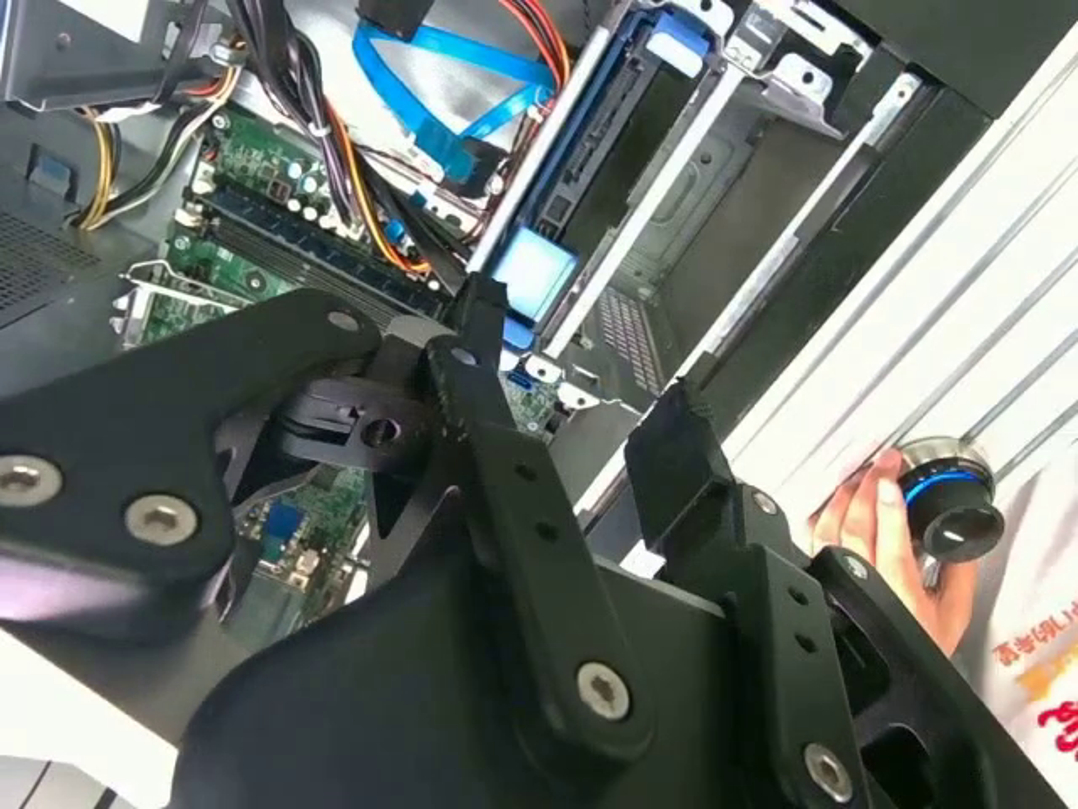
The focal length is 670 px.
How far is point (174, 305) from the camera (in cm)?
38.3
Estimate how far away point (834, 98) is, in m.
0.187
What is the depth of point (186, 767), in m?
0.051
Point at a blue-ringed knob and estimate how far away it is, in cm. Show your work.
Location: (944, 504)
Endpoints: (935, 436), (965, 561)
Size in the image = sqrt((965 - 935)**2 + (561 - 436)**2) = 129 px
Actual size ~ 7.8 cm
Distance = focal length * actual size / size in the image = 670 * 7.8 / 129 = 40.5 cm
